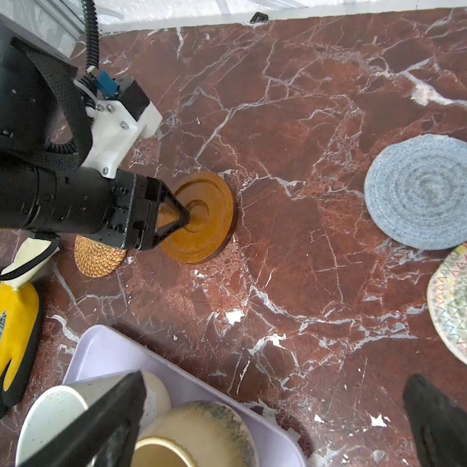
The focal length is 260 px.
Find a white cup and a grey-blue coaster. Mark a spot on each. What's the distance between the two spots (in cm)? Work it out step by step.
White cup: at (63, 402), depth ≈ 23.6 cm
Grey-blue coaster: at (432, 188), depth ≈ 24.2 cm
Gap across the image ≈ 38.0 cm
Depth gap = 24.2 − 23.6 = 0.6 cm
Total distance = √(gap across the image² + depth gap²) = √(38.0² + 0.6²) = 38.0 cm
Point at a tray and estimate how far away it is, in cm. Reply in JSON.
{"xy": [107, 352], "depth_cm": 32.6}
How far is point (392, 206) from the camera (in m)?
0.250
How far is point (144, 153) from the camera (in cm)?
39.7
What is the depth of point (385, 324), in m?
0.233
